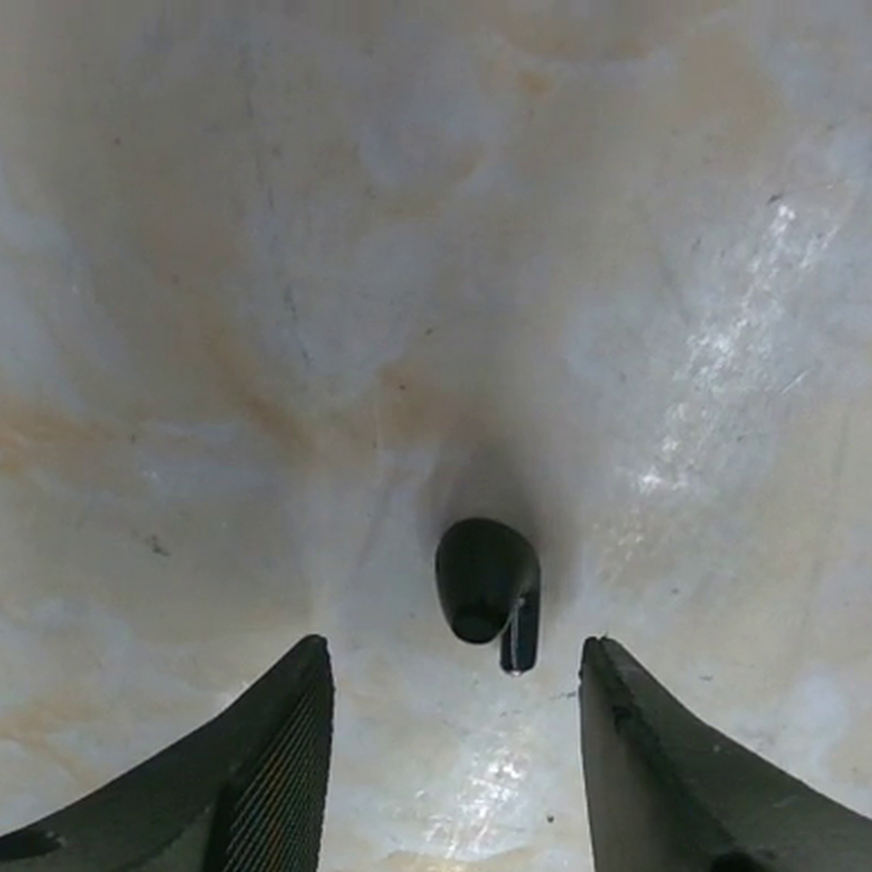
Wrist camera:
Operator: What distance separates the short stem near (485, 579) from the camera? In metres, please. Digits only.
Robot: 0.142
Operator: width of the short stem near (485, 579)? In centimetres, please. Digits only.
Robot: 1.5
